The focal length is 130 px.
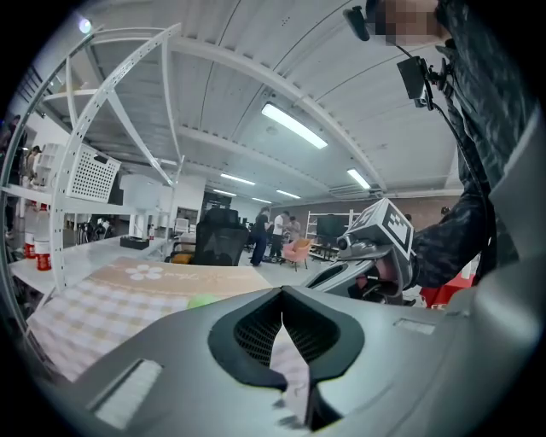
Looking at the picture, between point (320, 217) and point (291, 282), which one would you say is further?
point (320, 217)

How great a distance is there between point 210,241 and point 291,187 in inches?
178.95

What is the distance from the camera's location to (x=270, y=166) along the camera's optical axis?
3371 millimetres

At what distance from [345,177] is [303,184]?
1617 mm

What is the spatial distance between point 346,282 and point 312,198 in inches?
212.31

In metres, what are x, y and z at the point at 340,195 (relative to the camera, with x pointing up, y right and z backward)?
(0.809, 2.398, -4.364)

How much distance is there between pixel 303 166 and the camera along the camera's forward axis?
3.511 meters

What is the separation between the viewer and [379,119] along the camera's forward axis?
4.436 feet

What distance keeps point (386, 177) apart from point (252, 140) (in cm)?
365.5

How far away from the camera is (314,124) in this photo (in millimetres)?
1856

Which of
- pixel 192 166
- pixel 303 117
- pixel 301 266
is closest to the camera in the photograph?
pixel 303 117

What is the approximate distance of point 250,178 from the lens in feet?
16.438

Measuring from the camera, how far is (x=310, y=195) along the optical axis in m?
5.107

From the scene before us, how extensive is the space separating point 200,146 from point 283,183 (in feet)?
10.480

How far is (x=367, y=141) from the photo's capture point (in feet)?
6.237

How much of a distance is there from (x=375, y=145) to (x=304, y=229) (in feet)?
12.928

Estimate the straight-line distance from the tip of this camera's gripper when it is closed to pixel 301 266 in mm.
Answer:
3765

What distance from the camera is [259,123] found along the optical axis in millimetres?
2065

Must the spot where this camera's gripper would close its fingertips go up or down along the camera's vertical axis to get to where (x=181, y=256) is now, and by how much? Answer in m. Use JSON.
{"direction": "down", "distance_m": 0.387}

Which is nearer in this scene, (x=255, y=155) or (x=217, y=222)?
(x=217, y=222)

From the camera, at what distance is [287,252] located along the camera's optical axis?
11.238 ft

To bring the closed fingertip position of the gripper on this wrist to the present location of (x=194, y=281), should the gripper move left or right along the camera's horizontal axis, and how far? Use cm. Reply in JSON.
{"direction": "left", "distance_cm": 35.3}

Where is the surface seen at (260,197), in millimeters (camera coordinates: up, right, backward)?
(870, -609, -5403)

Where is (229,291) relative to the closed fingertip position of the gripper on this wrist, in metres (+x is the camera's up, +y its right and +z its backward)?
(-0.246, -0.191, -0.357)

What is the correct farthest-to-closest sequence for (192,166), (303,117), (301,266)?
1. (192,166)
2. (301,266)
3. (303,117)

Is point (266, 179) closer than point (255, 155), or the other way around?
point (255, 155)

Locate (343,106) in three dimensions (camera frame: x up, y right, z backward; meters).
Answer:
(1.600, 0.976, -1.364)
